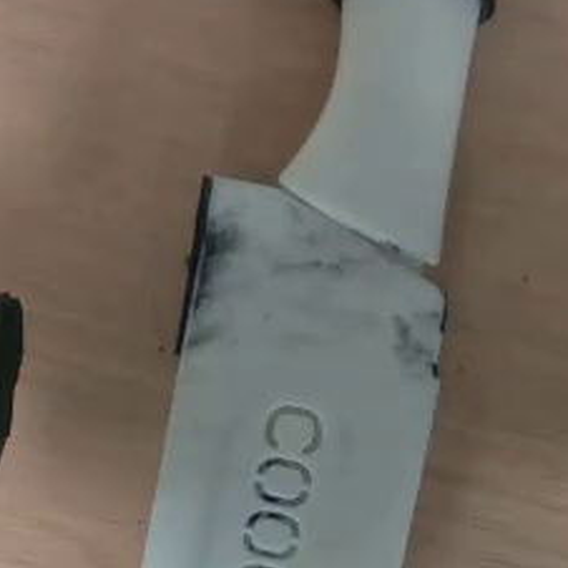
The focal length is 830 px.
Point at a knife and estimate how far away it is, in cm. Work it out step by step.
Location: (315, 310)
Endpoints: (184, 308), (437, 349)
Apparent size = √((437 − 184)² + (349 − 308)²) = 256 px
True size ≈ 4.4 cm
Depth = focal length × true size / apparent size = 830 × 4.4 / 256 = 14.3 cm
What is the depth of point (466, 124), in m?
0.162
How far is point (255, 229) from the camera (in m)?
0.141
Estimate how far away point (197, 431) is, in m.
0.140
